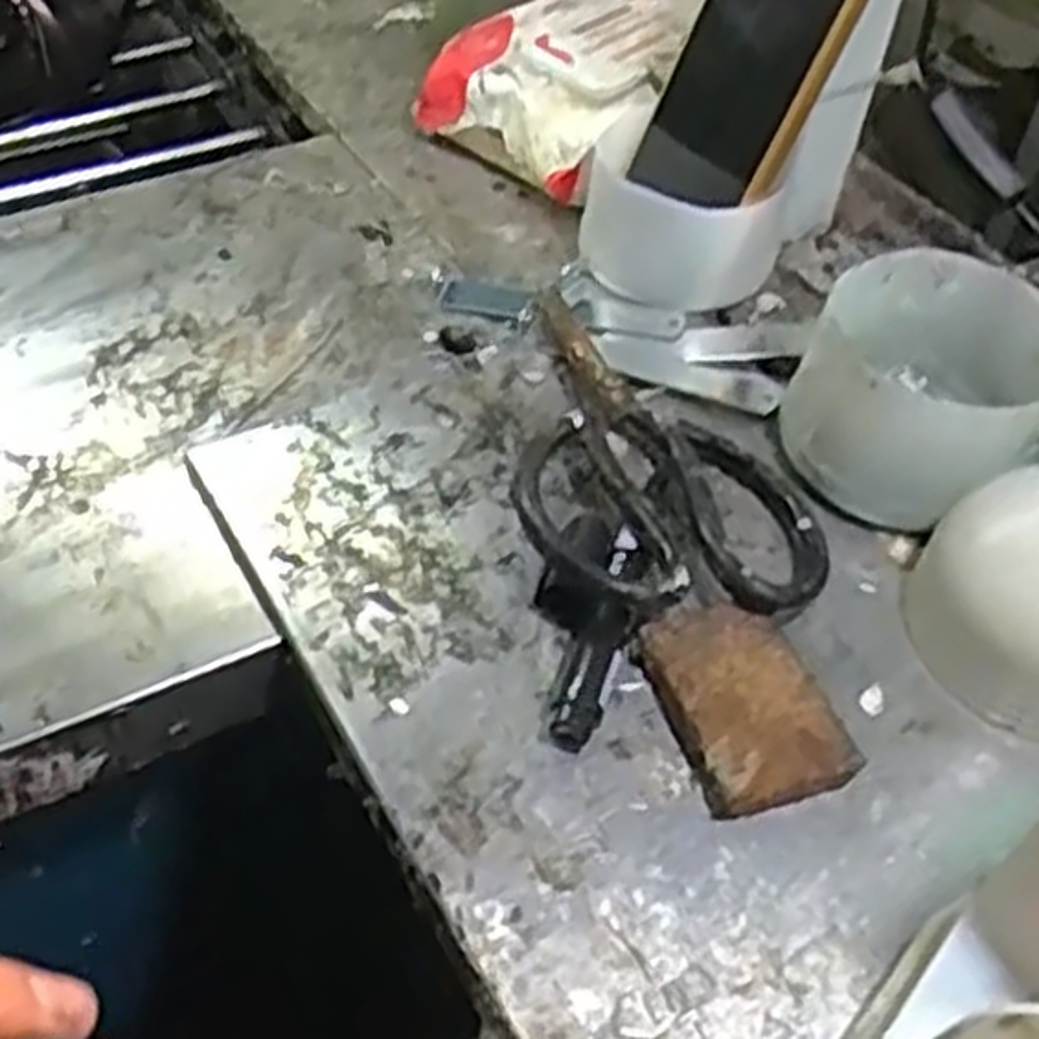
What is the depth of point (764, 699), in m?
0.413
